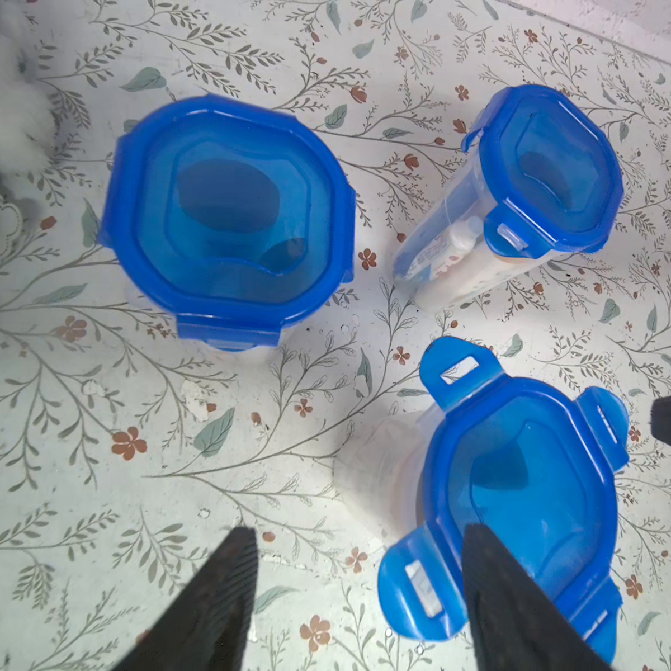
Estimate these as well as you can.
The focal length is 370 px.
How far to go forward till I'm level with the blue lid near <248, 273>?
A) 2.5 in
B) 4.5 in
A
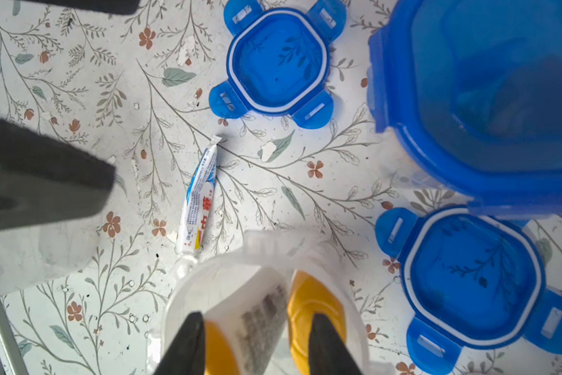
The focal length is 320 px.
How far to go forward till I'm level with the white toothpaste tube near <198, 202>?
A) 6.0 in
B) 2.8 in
A
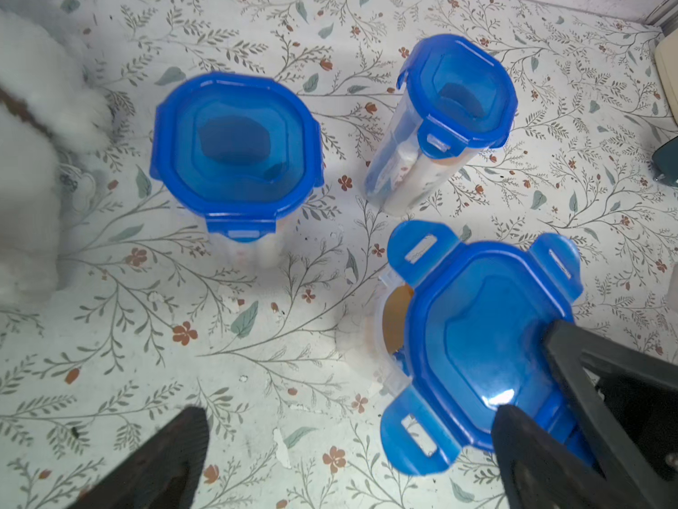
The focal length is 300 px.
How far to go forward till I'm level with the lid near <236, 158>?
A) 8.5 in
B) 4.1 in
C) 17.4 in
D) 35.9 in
B
